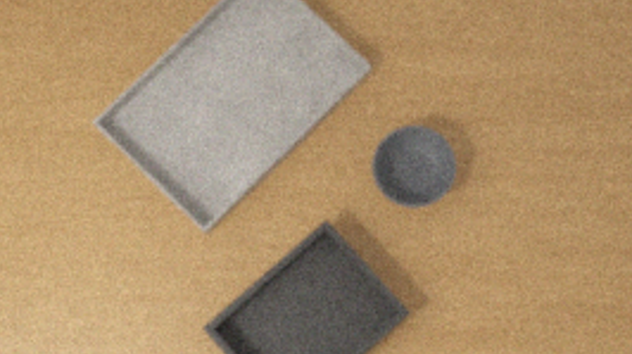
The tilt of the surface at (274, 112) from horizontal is 0 degrees.
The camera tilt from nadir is 13 degrees.
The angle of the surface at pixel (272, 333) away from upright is 90 degrees.
